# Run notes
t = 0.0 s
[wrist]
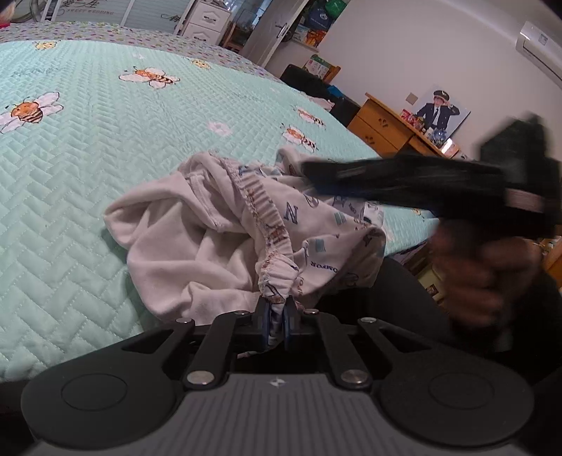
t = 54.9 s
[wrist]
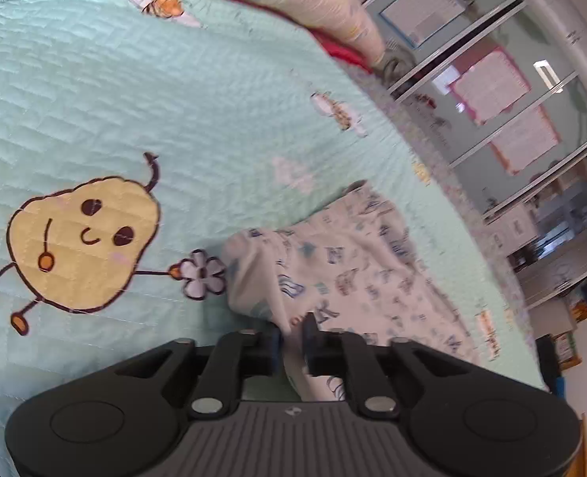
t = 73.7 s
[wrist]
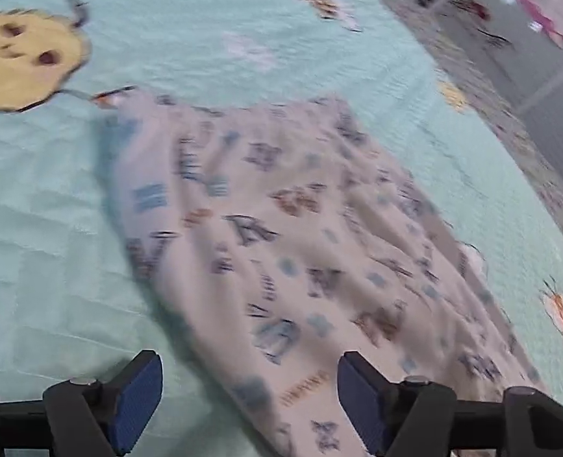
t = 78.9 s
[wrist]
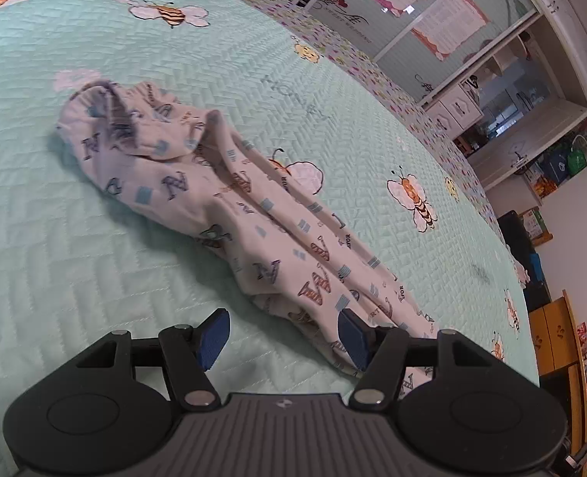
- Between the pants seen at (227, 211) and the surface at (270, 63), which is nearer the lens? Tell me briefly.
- The closer one is the pants seen at (227, 211).
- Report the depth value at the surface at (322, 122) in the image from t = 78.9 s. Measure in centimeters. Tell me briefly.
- Close to 43.1 centimetres.
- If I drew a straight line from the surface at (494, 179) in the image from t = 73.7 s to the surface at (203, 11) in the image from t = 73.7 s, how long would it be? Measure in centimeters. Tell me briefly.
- Best guess: 51.8 centimetres.
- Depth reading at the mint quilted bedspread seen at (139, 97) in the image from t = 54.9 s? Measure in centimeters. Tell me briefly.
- 19.7 centimetres.
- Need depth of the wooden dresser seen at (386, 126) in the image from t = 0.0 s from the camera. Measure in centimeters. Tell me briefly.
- 146.3 centimetres, roughly.
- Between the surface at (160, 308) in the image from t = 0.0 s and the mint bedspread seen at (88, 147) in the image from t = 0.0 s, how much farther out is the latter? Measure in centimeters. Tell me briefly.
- Approximately 8.9 centimetres.
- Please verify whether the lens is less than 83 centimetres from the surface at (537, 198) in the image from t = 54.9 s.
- No.
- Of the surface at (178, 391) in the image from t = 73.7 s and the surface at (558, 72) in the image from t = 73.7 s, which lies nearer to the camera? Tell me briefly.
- The surface at (178, 391) in the image from t = 73.7 s.
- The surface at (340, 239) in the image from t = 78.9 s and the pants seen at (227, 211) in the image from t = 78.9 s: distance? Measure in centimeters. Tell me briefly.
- About 15.2 centimetres.
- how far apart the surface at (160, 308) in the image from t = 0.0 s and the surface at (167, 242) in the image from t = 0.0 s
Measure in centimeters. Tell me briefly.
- About 4.1 centimetres, straight-line.
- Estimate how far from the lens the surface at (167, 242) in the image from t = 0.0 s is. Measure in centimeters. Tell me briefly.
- Somewhere near 15.0 centimetres.
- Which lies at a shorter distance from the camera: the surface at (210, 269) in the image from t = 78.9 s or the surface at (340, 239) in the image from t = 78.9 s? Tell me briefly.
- It looks like the surface at (210, 269) in the image from t = 78.9 s is nearer.
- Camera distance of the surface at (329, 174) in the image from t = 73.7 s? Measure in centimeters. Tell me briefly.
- The surface at (329, 174) in the image from t = 73.7 s sits about 28.4 centimetres away.
